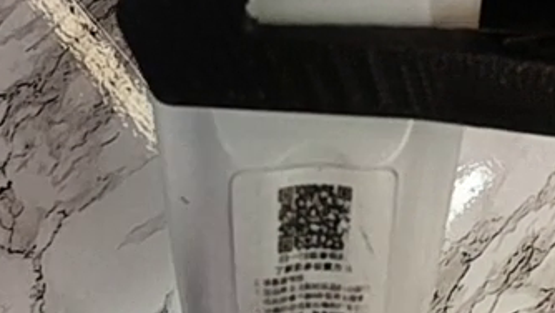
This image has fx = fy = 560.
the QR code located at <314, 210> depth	8 cm
